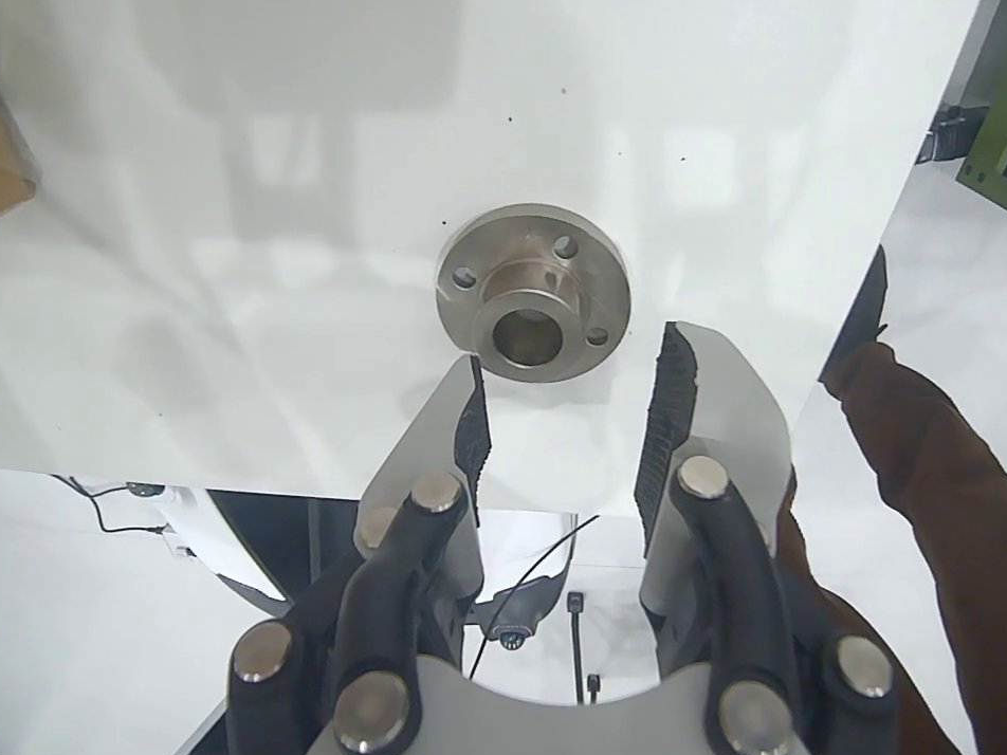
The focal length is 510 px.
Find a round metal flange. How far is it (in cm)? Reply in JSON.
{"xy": [531, 305], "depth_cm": 13.1}
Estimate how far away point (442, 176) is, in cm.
13.1
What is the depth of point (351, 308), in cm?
15.6
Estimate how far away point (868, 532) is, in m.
1.212
